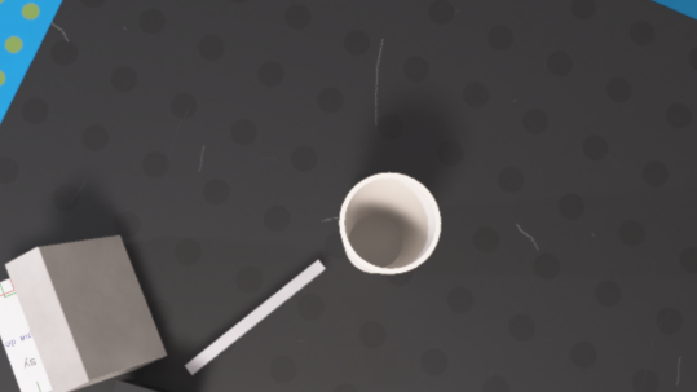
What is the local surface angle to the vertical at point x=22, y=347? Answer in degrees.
90°

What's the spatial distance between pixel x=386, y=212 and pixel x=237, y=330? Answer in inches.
5.6 inches

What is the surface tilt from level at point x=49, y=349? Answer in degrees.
31°

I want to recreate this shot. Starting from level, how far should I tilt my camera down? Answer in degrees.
80°

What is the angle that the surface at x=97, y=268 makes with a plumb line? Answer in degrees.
31°

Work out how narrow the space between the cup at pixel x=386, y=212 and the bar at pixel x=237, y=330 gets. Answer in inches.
0.8 inches

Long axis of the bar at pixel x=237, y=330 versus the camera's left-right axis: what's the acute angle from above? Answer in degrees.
39°

